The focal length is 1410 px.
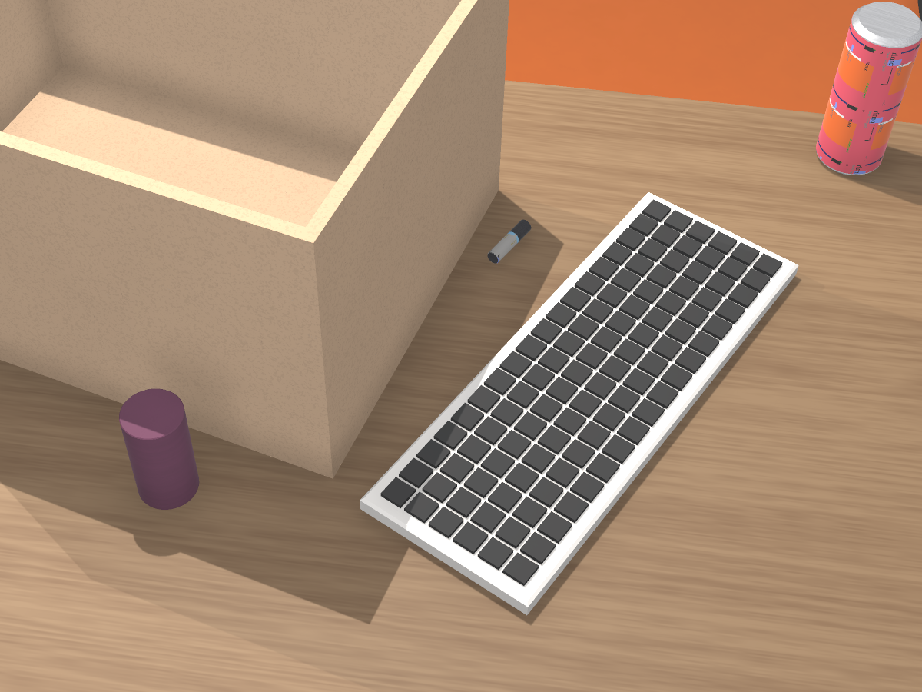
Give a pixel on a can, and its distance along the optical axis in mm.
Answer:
(869,87), 1059 mm

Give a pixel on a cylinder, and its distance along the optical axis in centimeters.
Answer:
(160, 448), 86.0 centimeters

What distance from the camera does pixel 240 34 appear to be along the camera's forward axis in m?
1.085

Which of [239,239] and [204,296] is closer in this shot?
[239,239]

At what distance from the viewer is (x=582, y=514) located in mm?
898

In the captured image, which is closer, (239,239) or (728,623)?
(239,239)

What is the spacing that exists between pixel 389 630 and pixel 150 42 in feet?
1.764

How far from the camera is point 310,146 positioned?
113.4cm

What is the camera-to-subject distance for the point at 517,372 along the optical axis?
0.968 metres

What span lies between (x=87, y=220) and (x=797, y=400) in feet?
1.607

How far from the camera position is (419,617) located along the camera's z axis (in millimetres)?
863

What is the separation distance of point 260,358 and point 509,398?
18.4 centimetres

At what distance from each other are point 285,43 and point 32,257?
29.4 centimetres

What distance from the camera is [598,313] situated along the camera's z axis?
1005 millimetres

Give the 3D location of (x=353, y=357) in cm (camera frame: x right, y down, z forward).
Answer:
(-6.8, 0.7, 88.9)

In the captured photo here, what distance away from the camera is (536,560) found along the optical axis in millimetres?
873

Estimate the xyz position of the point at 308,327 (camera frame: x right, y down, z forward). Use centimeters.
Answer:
(-8.8, -1.1, 81.8)

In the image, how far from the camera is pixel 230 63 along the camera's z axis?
3.648ft

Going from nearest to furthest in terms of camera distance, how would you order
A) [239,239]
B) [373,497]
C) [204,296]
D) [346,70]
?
[239,239] → [204,296] → [373,497] → [346,70]
